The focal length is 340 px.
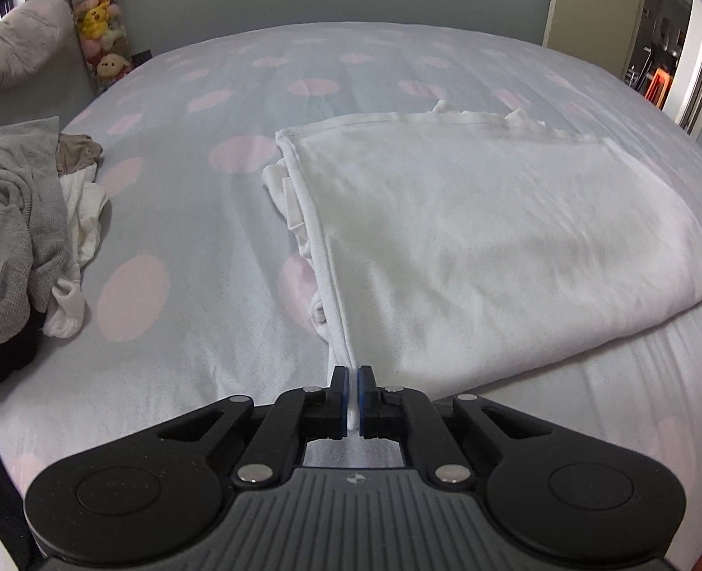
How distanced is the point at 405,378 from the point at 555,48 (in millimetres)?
2243

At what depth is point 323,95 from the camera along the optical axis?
388mm

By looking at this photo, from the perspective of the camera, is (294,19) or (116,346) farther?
(294,19)

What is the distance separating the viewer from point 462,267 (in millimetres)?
202

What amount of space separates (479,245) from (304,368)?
13.6cm

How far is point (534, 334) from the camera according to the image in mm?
175

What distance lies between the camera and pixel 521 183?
0.865 ft

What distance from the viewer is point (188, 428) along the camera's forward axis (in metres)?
0.078

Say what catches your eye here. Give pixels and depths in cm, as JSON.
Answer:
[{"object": "white garment", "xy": [480, 227], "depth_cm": 22.4}]

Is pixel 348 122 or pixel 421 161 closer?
pixel 421 161

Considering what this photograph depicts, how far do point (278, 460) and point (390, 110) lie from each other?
38.2cm

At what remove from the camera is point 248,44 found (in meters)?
0.655

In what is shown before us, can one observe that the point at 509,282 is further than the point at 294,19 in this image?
No

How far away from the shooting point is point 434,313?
7.03 inches

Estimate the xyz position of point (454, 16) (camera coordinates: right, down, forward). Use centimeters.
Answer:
(55.3, -146.3, 135.0)

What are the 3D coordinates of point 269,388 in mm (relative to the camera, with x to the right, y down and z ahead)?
(-44, 54, 172)

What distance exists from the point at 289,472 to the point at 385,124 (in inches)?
12.68

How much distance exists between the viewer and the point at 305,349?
0.185m
